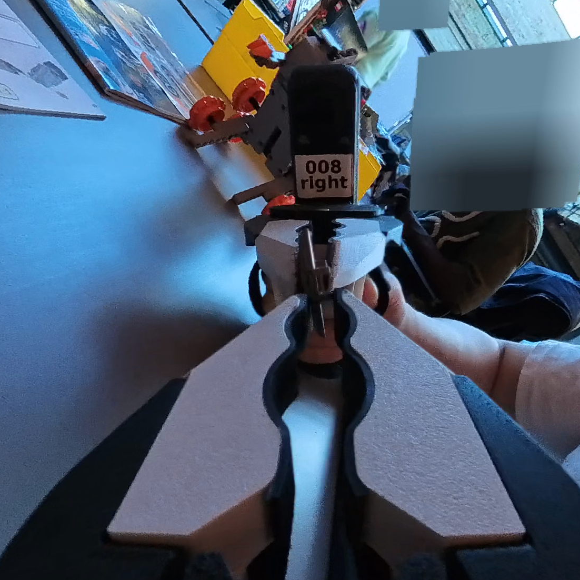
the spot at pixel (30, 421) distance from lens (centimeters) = 14.2
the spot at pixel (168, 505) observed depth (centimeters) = 6.7
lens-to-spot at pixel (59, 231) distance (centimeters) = 21.1
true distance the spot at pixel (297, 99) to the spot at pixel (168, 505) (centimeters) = 25.8
